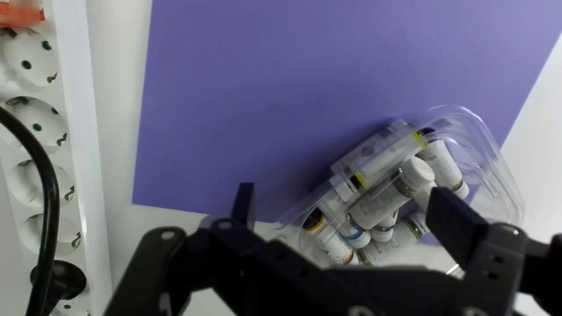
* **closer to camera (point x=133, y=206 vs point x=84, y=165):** Point x=84, y=165.
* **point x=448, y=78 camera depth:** 11.1 in.
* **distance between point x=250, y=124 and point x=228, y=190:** 2.6 in.
